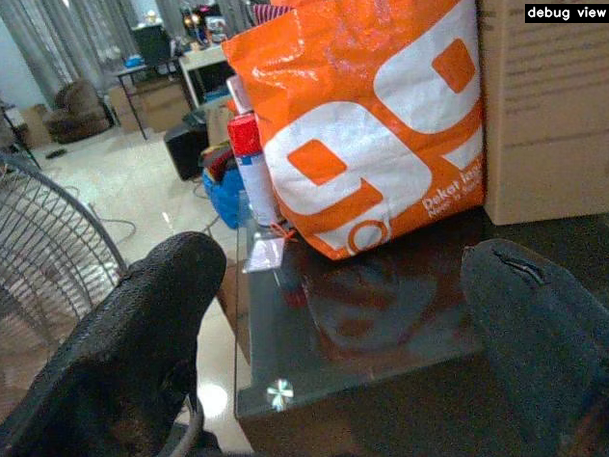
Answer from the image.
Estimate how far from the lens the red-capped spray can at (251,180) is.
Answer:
The camera sees the red-capped spray can at (251,180) at a depth of 630 mm.
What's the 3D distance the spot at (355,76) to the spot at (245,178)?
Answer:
The distance from the spot at (355,76) to the spot at (245,178) is 272 mm.
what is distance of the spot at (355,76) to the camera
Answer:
The estimated depth of the spot at (355,76) from the camera is 426 mm.
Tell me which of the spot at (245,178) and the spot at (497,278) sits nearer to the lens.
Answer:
Of the spot at (245,178) and the spot at (497,278), the lower depth value goes to the spot at (497,278).
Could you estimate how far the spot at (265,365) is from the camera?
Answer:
Along the camera's viewing axis, the spot at (265,365) is 426 mm out.
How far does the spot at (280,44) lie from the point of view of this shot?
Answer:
The z-distance from the camera to the spot at (280,44) is 428 mm.
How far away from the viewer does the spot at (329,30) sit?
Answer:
The distance from the camera to the spot at (329,30) is 409 mm.
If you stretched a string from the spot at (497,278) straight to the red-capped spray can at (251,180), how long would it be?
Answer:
The actual distance between the spot at (497,278) and the red-capped spray can at (251,180) is close to 568 mm.
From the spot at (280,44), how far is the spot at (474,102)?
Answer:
A straight line from the spot at (280,44) to the spot at (474,102) would be 241 mm long.
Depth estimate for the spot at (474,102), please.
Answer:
The spot at (474,102) sits 469 mm from the camera.
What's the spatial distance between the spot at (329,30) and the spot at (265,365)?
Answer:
The distance separating the spot at (329,30) and the spot at (265,365) is roughly 365 mm.
